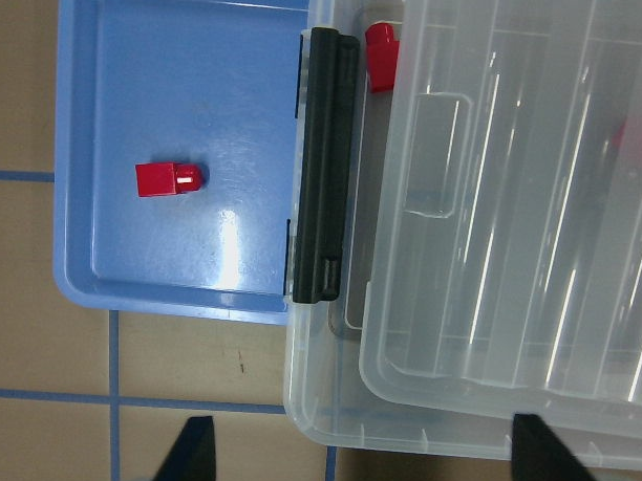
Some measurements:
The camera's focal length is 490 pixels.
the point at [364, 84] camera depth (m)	0.47
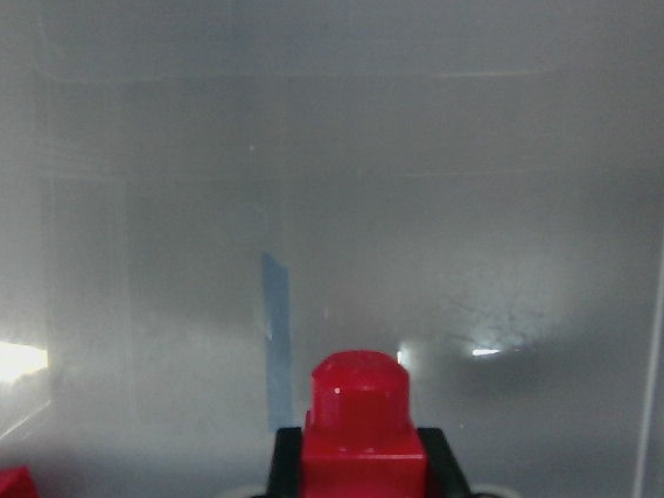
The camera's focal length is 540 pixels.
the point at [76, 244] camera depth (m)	0.21
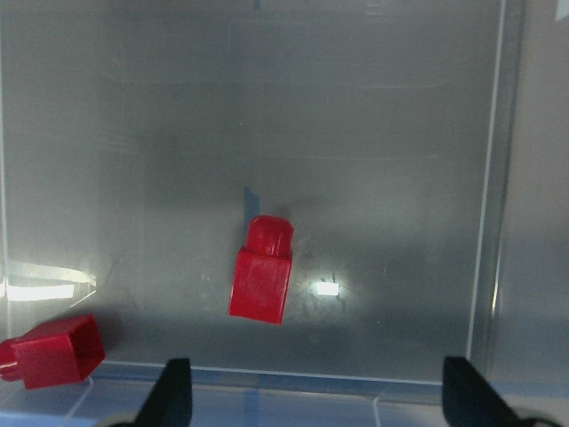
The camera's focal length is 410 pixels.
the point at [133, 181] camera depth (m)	0.26
